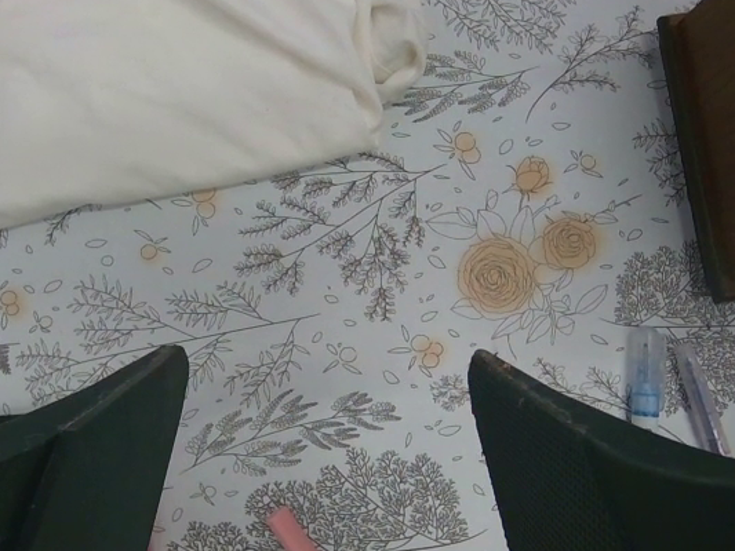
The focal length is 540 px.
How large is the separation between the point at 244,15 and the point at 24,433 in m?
0.236

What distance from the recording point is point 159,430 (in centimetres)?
12.3

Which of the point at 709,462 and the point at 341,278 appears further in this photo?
the point at 341,278

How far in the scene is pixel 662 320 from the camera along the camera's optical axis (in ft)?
0.915

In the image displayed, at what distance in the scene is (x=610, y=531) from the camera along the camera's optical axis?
2.92 inches

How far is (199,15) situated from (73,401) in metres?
0.233

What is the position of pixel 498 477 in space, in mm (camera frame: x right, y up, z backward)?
(29, -46, -122)

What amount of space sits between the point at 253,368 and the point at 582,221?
183mm

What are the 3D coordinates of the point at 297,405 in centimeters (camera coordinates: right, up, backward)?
(-3.5, -6.5, -26.7)

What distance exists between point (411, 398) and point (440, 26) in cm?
19.6

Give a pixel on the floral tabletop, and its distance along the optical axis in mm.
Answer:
(353, 250), 278 mm

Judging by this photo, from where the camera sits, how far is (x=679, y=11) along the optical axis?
0.300 m

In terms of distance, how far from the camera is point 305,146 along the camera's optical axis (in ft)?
0.884

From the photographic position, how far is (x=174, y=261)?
0.274 m

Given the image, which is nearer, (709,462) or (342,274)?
(709,462)

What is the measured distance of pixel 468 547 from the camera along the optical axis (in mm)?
261

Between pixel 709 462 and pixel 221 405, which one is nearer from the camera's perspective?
pixel 709 462

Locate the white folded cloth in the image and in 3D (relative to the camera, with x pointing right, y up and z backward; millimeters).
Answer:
[134, 72], at (-117, 102, -266)

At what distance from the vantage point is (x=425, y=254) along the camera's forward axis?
0.915 ft
